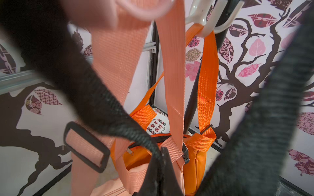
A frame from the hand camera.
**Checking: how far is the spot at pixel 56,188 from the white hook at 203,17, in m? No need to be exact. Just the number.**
0.70

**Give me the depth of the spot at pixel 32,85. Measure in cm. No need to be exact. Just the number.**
32

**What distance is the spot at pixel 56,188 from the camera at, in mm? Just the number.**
434

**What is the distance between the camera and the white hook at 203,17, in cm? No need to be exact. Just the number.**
14

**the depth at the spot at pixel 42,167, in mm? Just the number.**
427

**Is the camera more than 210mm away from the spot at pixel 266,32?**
yep

